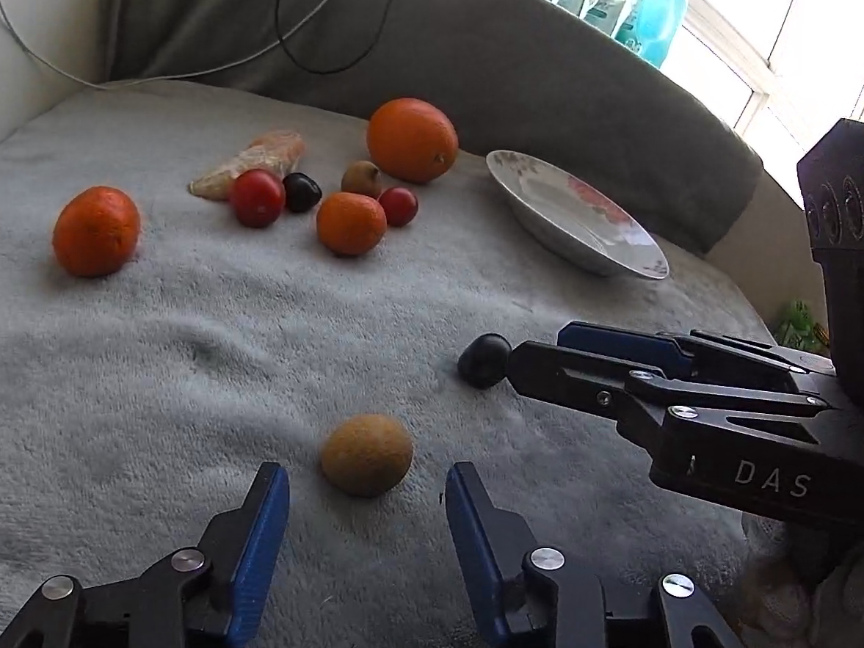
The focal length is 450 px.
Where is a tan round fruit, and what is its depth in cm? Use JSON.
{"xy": [366, 457], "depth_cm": 12.8}
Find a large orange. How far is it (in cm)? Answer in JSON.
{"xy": [411, 136], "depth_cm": 28.2}
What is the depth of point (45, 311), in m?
0.141
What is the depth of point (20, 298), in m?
0.141
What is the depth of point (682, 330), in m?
0.307
